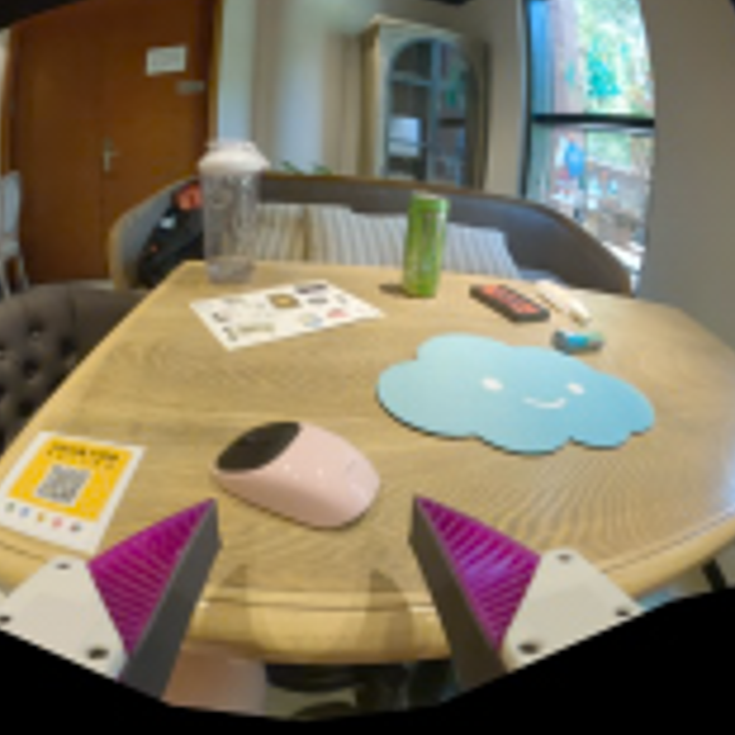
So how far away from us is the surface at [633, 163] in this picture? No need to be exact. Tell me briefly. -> Depth: 5 feet.
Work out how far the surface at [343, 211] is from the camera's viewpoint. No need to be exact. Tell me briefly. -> Roughly 5 feet.
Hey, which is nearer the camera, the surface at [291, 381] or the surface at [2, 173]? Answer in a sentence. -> The surface at [291, 381] sits closer.
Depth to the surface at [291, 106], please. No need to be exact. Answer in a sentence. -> I'd say 8 feet.
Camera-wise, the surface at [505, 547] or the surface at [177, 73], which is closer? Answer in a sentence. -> The surface at [505, 547] is in front.
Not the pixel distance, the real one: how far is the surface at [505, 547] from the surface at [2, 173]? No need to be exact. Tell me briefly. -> 12 feet
